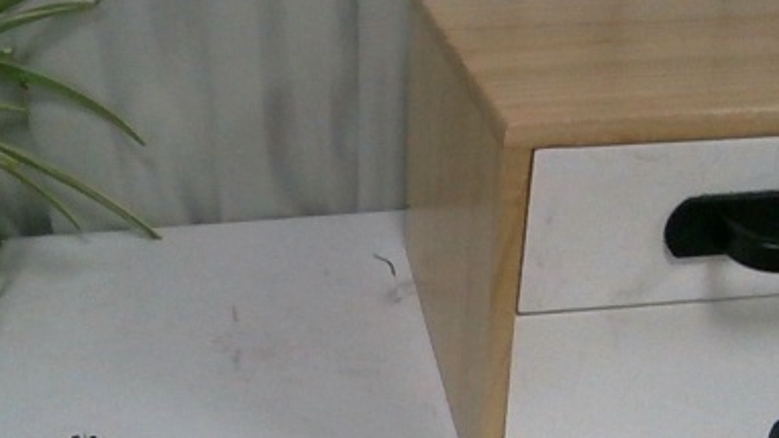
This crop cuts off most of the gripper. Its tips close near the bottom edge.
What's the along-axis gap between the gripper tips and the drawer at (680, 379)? The drawer at (680, 379) is 232 mm ahead.
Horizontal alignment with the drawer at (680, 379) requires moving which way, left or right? Right, I think.
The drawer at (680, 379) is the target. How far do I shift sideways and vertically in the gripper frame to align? Move the gripper 156 mm right and 177 mm down.
